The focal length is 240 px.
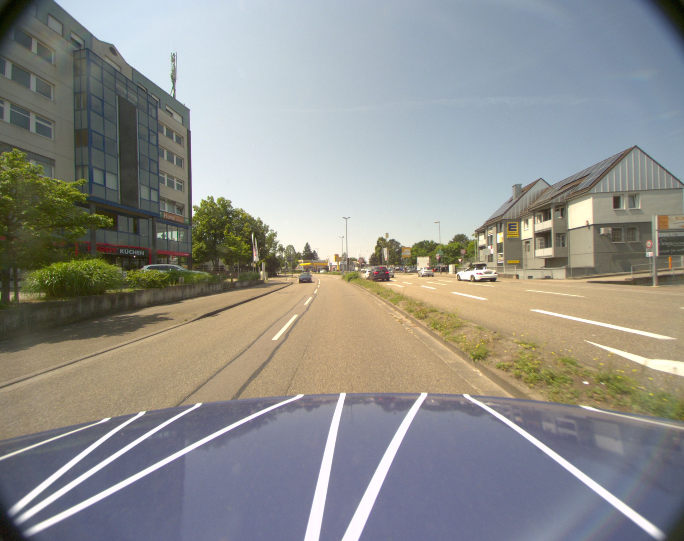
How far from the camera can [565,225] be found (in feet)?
85.3

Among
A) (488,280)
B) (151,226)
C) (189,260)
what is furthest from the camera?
(189,260)

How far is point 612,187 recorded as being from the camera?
2298 centimetres

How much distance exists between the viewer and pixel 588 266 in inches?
905

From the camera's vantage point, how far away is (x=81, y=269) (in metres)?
9.55

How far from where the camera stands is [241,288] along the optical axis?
2360cm

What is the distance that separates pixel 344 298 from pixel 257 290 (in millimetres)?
10099

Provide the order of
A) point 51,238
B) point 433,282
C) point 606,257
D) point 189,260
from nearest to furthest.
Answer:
1. point 51,238
2. point 433,282
3. point 606,257
4. point 189,260

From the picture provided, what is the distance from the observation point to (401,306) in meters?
9.07

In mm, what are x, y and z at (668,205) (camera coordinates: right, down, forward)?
(30356, -6285, 22428)

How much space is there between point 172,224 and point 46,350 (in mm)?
27916

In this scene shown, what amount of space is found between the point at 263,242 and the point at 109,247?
4484 cm

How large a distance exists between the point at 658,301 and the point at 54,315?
20.5 m

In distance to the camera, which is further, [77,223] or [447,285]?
[447,285]

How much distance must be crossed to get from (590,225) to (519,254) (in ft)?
34.3

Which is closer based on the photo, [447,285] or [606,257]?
[447,285]

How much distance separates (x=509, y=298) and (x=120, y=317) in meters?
16.3

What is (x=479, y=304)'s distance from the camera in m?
9.30

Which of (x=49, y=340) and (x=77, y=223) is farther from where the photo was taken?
(x=77, y=223)

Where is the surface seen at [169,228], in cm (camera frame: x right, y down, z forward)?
(-2255, -578, 3113)

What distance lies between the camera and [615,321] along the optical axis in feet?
19.5

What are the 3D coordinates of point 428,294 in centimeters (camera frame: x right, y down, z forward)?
(466, 120, 1318)

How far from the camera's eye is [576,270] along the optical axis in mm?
23225
